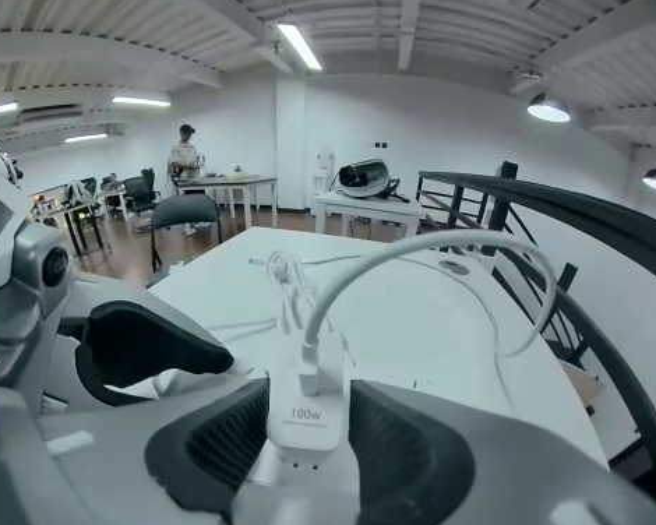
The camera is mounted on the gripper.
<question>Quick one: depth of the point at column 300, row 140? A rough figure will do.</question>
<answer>Approximately 343 centimetres.</answer>
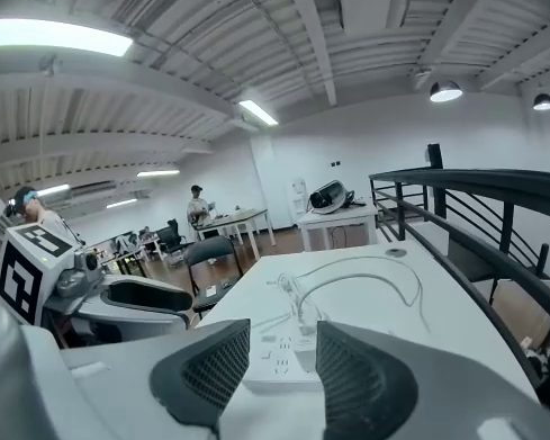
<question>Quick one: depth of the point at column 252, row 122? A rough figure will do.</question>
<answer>Approximately 346 centimetres.</answer>
